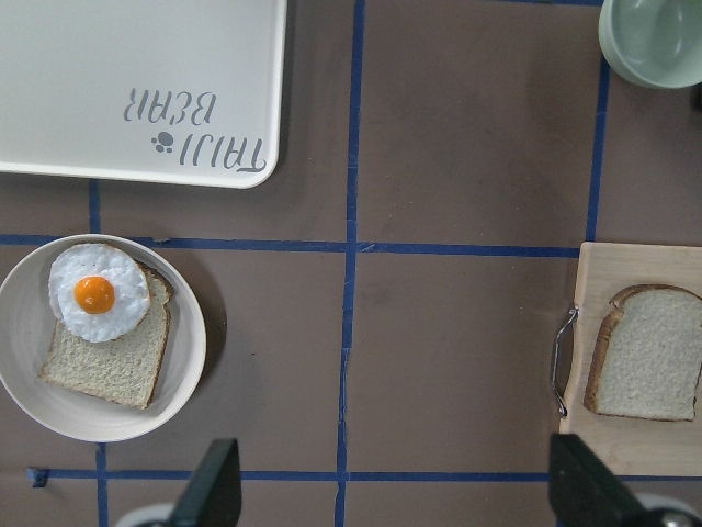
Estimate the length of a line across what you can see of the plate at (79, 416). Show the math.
Real span: about 19.7 cm
Edge pixels: (103, 235), (103, 441)
Apparent span = 441 - 235 = 206 px
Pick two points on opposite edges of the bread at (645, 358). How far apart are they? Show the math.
Real span: about 13.3 cm
Edge pixels: (637, 416), (657, 284)
Apparent span = sqrt((657 - 637)^2 + (416 - 284)^2) = 134 px
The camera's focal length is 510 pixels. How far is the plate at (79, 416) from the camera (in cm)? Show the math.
Depth = focal length * real span / apparent span = 510 * 19.7 / 206 = 48.8 cm
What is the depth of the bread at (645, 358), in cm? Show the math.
Depth = focal length * real span / apparent span = 510 * 13.3 / 134 = 50.6 cm
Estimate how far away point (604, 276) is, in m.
0.495
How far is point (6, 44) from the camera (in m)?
0.458
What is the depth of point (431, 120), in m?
0.481
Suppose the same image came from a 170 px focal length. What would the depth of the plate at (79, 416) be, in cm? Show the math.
Depth = focal length * real span / apparent span = 170 * 19.7 / 206 = 16.3 cm
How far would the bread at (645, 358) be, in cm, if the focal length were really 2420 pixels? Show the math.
Depth = focal length * real span / apparent span = 2420 * 13.3 / 134 = 240.2 cm
